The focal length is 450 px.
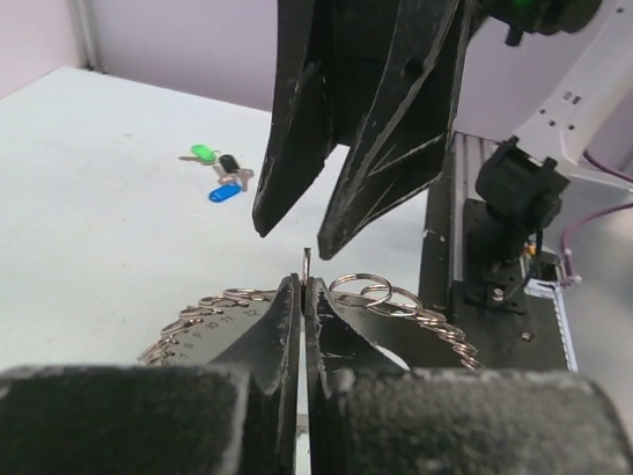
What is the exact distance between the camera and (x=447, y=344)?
0.552 ft

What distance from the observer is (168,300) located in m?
0.471

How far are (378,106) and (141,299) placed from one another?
1.218 feet

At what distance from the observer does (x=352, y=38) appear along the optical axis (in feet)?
0.683

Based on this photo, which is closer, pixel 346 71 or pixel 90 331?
pixel 346 71

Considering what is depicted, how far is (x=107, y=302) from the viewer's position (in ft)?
1.505

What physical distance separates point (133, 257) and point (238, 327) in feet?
1.281

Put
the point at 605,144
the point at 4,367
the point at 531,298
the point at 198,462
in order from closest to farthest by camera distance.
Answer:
the point at 198,462 → the point at 4,367 → the point at 531,298 → the point at 605,144

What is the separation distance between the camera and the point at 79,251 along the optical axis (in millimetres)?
504

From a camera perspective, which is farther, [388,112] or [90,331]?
[90,331]

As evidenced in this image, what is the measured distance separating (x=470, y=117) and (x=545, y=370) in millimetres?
489

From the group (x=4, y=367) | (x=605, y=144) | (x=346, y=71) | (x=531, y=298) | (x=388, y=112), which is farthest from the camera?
(x=605, y=144)

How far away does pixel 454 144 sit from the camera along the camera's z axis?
2.655 feet

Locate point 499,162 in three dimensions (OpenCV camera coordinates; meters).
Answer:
(0.201, -0.082, 0.499)

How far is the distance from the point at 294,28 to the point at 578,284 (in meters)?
0.525

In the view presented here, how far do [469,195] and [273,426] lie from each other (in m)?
0.685

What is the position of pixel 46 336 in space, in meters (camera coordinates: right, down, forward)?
(-0.255, 0.093, 0.421)

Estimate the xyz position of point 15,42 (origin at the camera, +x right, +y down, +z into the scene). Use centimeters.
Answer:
(-48.7, -31.6, 71.1)

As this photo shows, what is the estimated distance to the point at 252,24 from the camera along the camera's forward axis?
2.564 feet

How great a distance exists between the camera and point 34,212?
0.539 metres

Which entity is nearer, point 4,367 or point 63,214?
point 4,367

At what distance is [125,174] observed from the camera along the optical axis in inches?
24.27

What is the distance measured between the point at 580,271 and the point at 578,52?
0.353 meters
